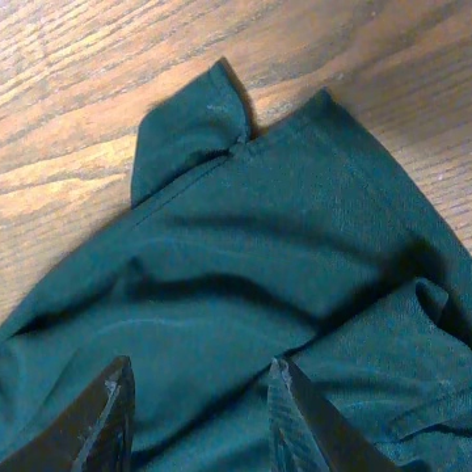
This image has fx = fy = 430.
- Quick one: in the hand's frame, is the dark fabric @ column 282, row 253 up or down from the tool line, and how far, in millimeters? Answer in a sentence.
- The gripper's vertical error to the dark fabric @ column 282, row 253, expressed in its own frame, is 29 mm down.
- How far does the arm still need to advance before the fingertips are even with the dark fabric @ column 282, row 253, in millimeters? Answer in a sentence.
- The forward distance from the fingertips along the approach axis to the dark fabric @ column 282, row 253 is 123 mm.
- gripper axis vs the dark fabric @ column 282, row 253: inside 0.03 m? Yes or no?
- No
